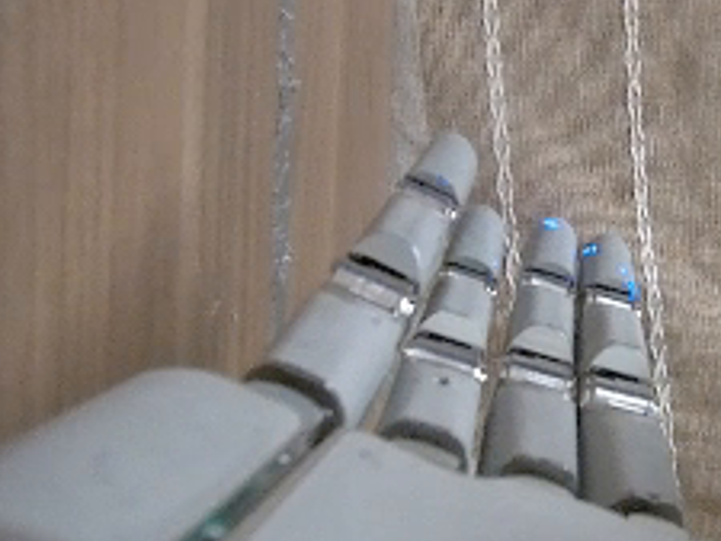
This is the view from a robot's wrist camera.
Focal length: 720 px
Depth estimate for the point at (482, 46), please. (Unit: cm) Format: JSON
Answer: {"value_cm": 53.2}
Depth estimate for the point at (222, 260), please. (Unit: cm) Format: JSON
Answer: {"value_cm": 24.4}
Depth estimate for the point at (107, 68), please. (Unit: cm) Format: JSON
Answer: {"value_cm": 18.0}
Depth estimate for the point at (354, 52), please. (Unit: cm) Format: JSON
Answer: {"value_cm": 41.1}
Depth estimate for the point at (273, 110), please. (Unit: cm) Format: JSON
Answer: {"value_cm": 28.7}
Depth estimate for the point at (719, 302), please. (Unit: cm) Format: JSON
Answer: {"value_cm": 50.7}
